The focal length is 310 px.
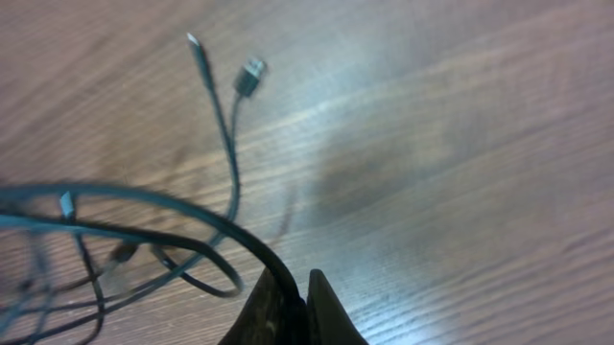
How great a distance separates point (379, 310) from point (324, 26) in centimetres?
23.2

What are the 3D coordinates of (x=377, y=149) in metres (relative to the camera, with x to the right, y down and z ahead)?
(0.057, -0.017, 0.243)

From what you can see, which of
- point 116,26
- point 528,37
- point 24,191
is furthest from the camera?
point 24,191

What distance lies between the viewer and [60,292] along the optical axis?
288 millimetres

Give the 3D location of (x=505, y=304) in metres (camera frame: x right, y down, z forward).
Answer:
(0.160, 0.106, 0.245)

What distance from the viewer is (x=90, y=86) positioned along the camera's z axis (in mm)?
264

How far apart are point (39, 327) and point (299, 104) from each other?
324 millimetres

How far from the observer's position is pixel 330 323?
0.203 ft

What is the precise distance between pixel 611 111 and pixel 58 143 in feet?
1.451

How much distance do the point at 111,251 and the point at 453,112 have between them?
31.2 centimetres

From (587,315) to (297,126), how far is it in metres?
0.268

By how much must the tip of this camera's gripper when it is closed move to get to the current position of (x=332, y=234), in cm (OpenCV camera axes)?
(2.3, 1.7, 15.9)

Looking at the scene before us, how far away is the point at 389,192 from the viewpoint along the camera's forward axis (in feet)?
0.806

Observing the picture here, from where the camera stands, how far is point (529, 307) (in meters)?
0.243

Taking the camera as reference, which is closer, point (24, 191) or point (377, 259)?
point (377, 259)

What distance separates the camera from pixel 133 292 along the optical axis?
0.919 feet

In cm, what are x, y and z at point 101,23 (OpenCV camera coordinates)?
(-17.0, -12.3, 25.7)

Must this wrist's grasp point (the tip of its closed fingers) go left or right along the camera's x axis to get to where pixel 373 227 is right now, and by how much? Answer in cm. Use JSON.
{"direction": "right", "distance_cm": 5.6}

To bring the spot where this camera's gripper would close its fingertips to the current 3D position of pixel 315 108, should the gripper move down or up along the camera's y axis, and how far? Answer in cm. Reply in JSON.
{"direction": "up", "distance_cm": 8.4}

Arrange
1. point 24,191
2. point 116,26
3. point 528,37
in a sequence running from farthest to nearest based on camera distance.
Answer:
point 24,191 > point 116,26 > point 528,37

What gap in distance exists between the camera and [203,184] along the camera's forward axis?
0.262 meters

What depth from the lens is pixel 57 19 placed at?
0.261 metres

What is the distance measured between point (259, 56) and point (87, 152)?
0.173 meters

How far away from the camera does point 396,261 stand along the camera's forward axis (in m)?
0.251

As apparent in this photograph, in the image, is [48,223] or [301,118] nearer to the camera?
[301,118]

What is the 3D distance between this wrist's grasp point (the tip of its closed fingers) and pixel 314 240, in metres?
0.163

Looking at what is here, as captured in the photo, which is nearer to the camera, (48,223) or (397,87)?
(397,87)
